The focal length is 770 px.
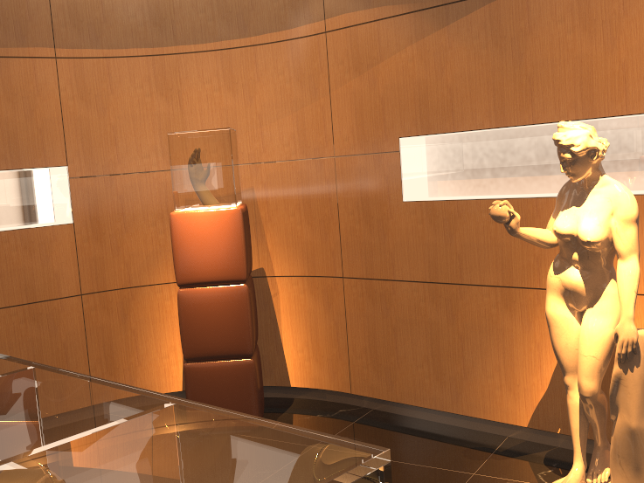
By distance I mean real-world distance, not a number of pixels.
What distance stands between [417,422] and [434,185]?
5.11 ft

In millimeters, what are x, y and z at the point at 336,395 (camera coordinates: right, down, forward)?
(106, 1115, 5620)

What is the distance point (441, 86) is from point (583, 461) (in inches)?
88.2

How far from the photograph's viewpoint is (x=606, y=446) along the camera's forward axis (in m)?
3.88

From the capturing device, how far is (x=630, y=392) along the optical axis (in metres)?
3.45

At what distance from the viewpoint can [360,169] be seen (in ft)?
17.0

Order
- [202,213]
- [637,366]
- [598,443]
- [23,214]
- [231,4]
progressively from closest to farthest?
[637,366] → [598,443] → [202,213] → [23,214] → [231,4]

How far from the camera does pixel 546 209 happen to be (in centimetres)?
436

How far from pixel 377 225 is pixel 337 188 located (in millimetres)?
412

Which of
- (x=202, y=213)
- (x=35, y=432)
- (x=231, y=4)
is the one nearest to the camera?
(x=35, y=432)

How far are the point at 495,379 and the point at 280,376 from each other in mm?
1715

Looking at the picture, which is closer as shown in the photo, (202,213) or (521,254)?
(521,254)

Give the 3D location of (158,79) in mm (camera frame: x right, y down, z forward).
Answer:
(-1184, -1171, 5568)

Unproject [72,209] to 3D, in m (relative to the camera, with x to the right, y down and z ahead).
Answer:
(-1.76, -0.23, 5.38)

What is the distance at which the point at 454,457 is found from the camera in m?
4.49

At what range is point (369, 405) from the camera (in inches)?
214

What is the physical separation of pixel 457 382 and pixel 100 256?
2.63 metres

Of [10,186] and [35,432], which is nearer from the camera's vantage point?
[35,432]

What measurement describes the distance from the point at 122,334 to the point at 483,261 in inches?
105

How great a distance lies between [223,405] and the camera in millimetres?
4977

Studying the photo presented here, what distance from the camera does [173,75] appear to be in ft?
18.3

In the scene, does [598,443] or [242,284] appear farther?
[242,284]

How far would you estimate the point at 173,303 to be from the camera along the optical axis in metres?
5.73
